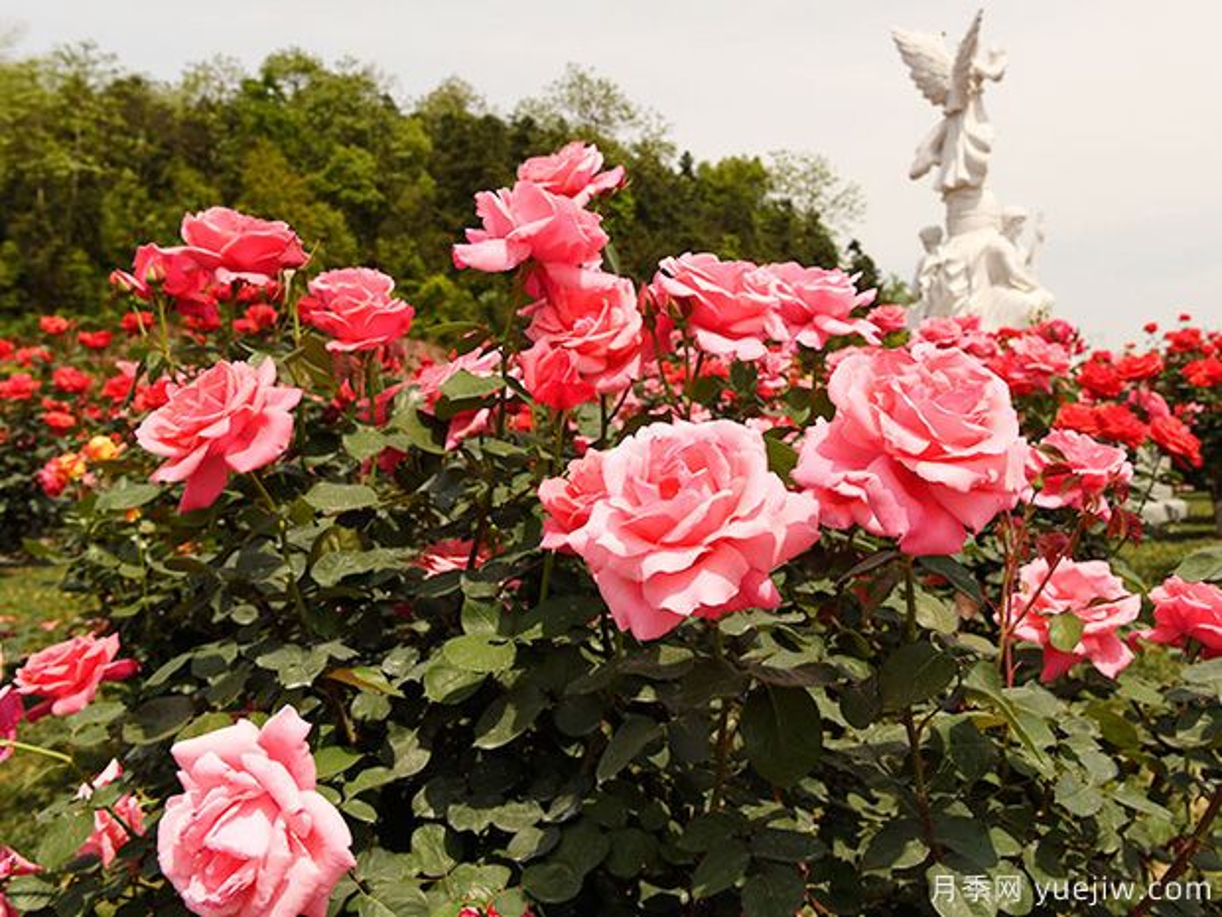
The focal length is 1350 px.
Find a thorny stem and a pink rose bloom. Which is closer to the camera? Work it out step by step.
Thorny stem: pixel (917, 730), depth ≈ 64.3 cm
Pink rose bloom: pixel (686, 525), depth ≈ 58.5 cm
Compare the depths: 58.5 < 64.3
Closer to the camera: pink rose bloom
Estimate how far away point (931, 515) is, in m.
0.599
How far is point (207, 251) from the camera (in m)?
0.733
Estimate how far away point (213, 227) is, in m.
0.733
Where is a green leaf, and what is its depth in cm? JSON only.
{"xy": [1006, 708], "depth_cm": 60.8}
